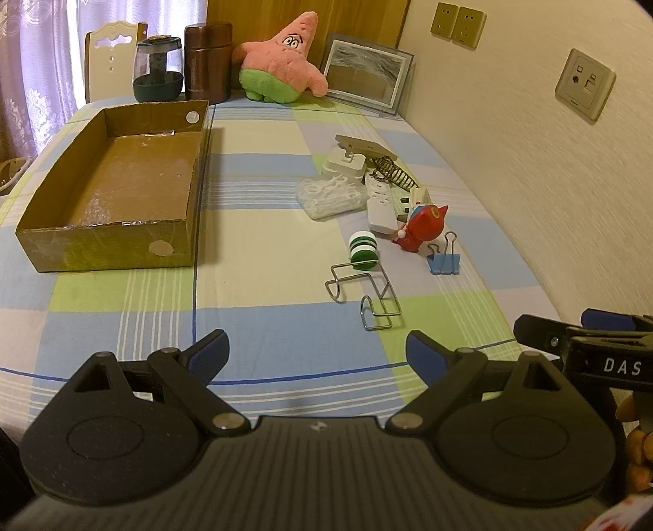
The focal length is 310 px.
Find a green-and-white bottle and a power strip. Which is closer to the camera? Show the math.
Green-and-white bottle: at (364, 249), depth: about 31.8 cm
Power strip: at (378, 205), depth: about 39.4 cm
Comparison: 31.8 < 39.4
Closer: green-and-white bottle
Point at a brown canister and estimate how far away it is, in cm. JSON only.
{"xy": [207, 60], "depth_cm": 52.5}
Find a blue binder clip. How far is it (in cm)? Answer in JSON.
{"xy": [443, 257], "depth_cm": 35.0}
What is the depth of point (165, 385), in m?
0.07
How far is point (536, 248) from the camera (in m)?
0.38
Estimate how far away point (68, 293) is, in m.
0.24
